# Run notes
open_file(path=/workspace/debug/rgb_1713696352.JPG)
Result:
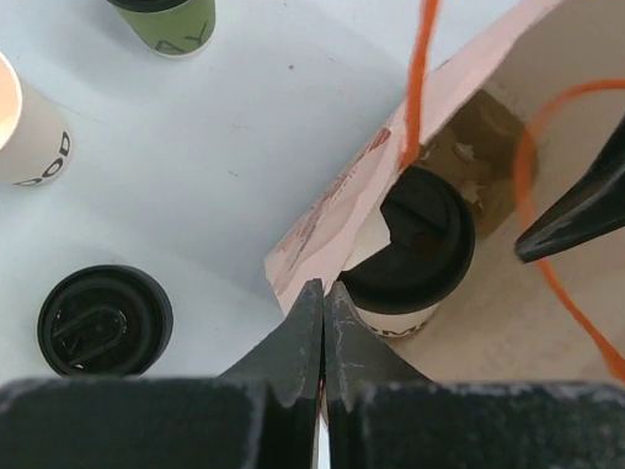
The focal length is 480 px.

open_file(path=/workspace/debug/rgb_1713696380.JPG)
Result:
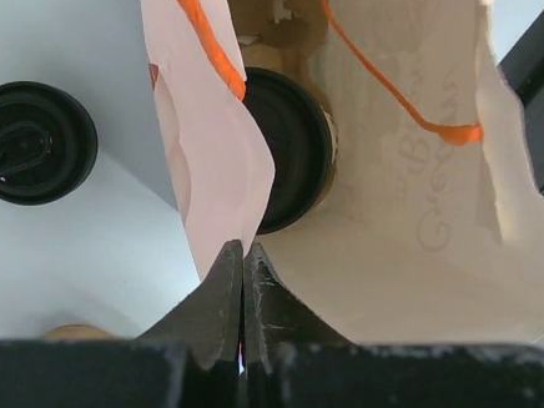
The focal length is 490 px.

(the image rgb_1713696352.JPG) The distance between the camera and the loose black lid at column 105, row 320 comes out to 35 centimeters.
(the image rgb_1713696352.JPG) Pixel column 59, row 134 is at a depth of 36 centimeters.
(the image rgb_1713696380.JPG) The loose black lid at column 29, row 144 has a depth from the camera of 33 centimeters.
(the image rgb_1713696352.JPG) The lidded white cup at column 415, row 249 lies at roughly 25 centimeters from the camera.
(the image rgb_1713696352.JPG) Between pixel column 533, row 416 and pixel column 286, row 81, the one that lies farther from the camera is pixel column 286, row 81.
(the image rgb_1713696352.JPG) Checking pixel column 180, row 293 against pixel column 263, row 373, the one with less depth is pixel column 263, row 373.
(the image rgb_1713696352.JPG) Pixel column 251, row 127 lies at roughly 41 centimeters from the camera.
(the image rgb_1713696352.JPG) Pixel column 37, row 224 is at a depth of 39 centimeters.
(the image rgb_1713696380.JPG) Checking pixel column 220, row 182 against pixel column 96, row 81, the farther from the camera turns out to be pixel column 96, row 81.
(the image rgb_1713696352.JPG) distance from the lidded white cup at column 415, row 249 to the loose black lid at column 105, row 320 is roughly 23 centimeters
